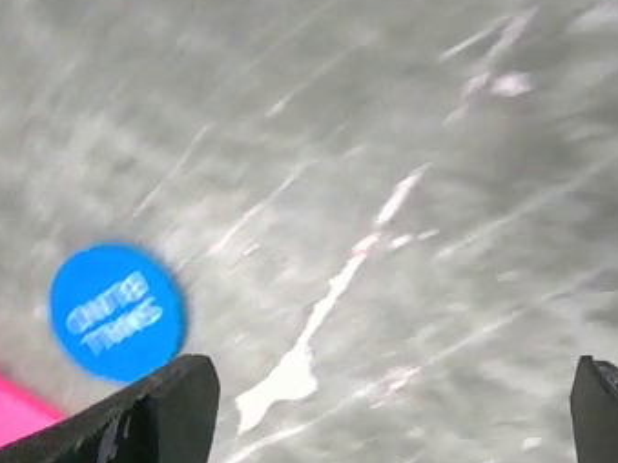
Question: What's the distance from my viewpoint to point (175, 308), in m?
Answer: Its depth is about 0.283 m.

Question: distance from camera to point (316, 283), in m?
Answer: Maybe 0.271 m.

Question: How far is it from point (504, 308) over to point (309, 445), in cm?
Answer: Just about 8.7 cm.

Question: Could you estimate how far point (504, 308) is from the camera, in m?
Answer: Somewhere near 0.253 m.

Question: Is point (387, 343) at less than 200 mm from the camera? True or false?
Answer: False.

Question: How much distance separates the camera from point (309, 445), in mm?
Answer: 282 mm from the camera.

